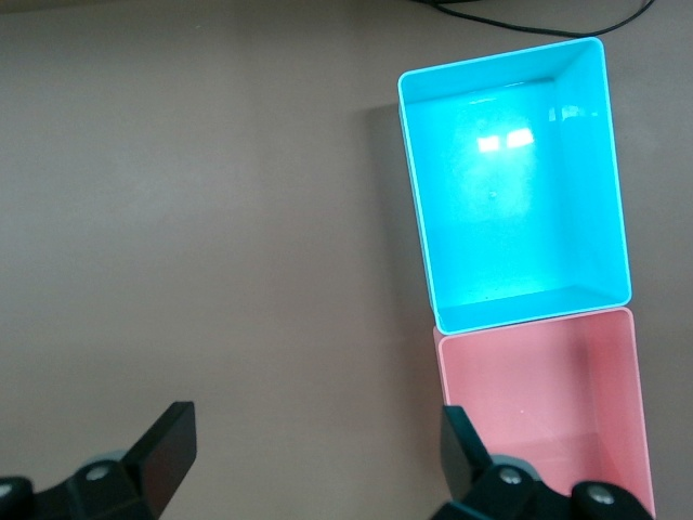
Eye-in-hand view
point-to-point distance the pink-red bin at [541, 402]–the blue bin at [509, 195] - 312 millimeters
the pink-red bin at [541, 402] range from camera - 622 millimeters
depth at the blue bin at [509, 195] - 601 millimeters
